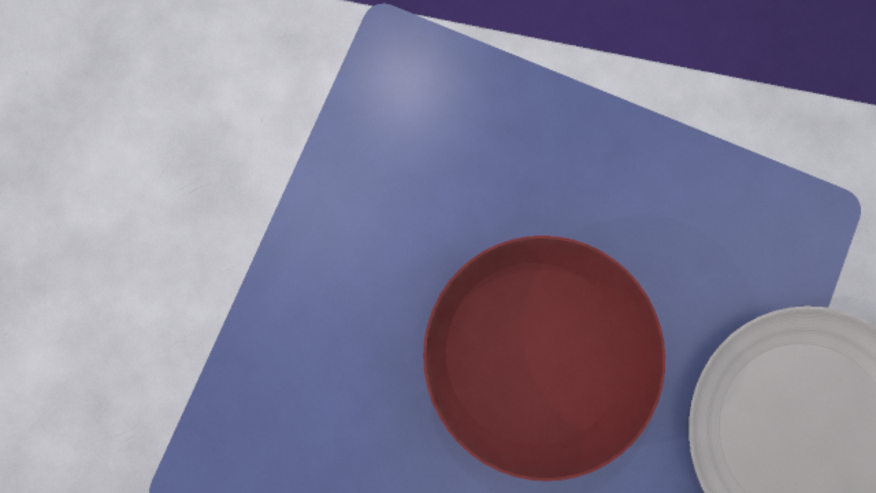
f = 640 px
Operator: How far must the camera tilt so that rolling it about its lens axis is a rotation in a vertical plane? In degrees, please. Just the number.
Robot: 84
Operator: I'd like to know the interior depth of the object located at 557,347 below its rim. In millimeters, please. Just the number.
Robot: 32
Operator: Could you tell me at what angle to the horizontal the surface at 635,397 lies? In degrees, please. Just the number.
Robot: 66
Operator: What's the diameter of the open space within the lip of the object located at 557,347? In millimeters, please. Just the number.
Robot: 133
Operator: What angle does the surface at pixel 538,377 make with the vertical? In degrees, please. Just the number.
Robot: 90
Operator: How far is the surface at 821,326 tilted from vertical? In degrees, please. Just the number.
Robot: 64
